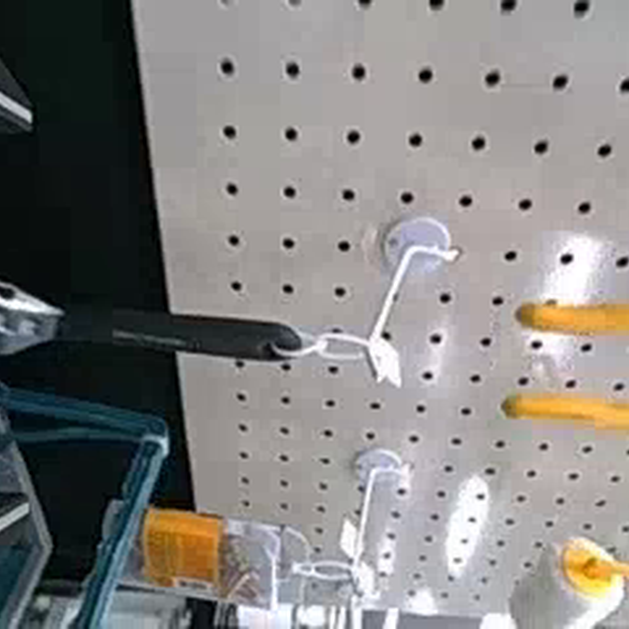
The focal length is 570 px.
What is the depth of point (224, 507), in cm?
44.8
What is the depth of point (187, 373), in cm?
36.4
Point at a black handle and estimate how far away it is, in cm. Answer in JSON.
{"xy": [242, 339], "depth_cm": 22.7}
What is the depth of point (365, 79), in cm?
25.1
